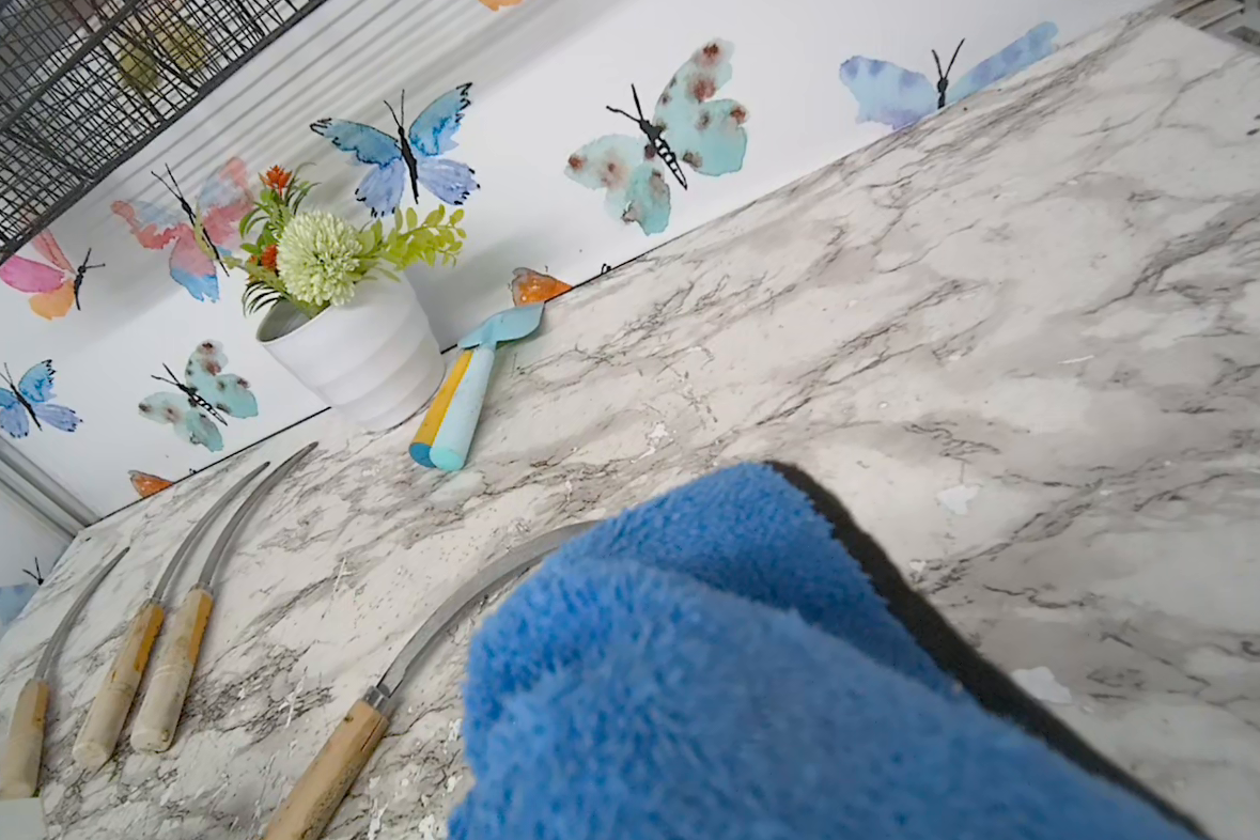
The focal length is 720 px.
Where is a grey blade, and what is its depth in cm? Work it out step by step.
Location: (441, 615)
Edge pixels: (376, 685), (561, 525)
Span in the image = sqrt((561 - 376)^2 + (685 - 525)^2) = 245 px
True span: about 13.1 cm
Depth = focal length * true span / span in the image = 720 * 13.1 / 245 = 38.5 cm
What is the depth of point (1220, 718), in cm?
20.4
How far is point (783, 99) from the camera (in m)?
0.54
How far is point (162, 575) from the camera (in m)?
0.62
